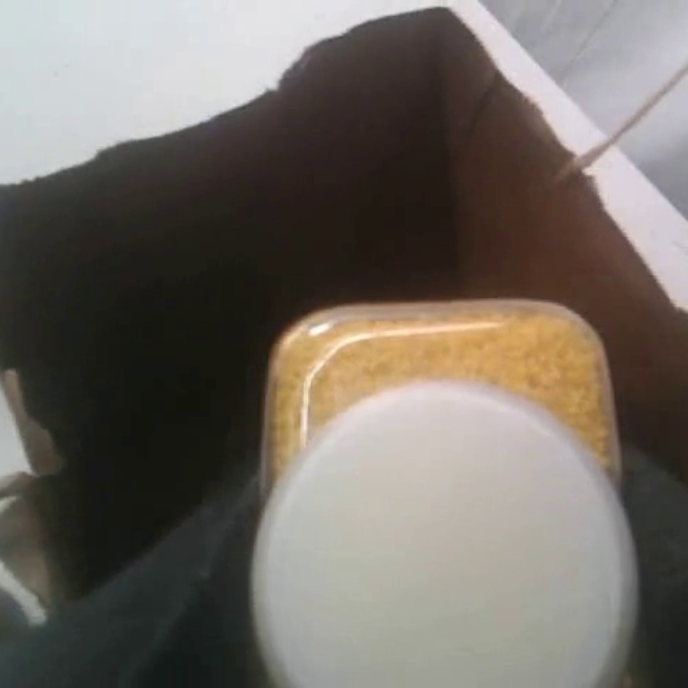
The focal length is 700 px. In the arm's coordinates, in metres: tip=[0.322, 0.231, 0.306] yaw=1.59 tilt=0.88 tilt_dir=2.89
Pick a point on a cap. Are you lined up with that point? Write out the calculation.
Cap: pixel (443, 538)
Going straight down, the gripper lands at: (435, 512)
Error right in the picture: about -0.015 m
Error up in the picture: about -0.013 m
Picture right, in the arm's axes = (cos(yaw), sin(yaw)) = (cos(1.59), sin(1.59)) = (-0.019, 1.000)
Picture up, in the arm's axes = (-sin(yaw), cos(yaw)) = (-1.000, -0.019)
Move = error right * picture right + error up * picture up = -0.015 * (-0.019, 1.000) + (-0.013) * (-1.000, -0.019) = (0.013, -0.015) m
Goal = tip + move = (0.322, 0.231) + (0.013, -0.015) = (0.335, 0.216) m
Distance to move = sqrt(0.013^2 + (-0.015)^2) = 0.01985 m
Lined up (within 0.02 m)? 0.01985 < 0.02, so yes
